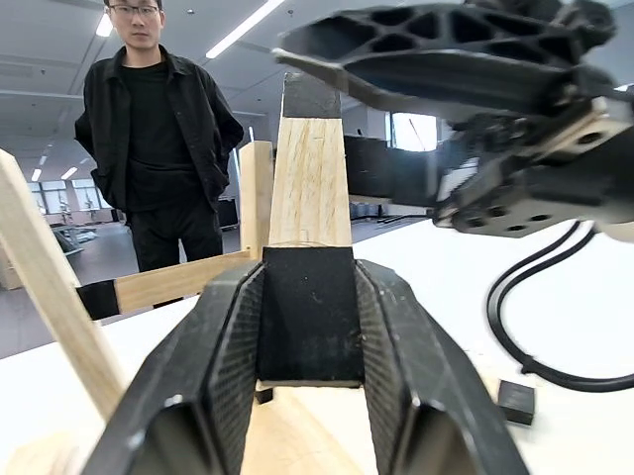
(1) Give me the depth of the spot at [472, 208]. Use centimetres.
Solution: 10.7 cm
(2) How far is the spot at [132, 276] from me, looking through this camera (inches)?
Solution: 8.3 in
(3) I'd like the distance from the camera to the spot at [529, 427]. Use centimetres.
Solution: 22.5 cm
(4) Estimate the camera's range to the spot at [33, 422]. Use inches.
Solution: 10.8 in
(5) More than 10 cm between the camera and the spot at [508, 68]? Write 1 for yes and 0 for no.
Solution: 0
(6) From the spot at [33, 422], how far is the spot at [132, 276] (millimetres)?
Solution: 206 mm
